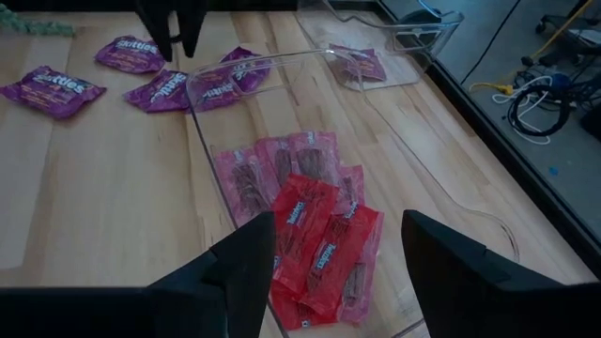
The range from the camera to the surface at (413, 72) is 0.501 m.
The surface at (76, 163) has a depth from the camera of 0.309 m.
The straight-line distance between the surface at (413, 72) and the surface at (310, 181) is 0.309 m.
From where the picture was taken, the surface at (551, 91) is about 1.925 m away.
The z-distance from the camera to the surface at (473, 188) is 0.370 m.
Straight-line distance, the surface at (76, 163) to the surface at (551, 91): 2.478 m.
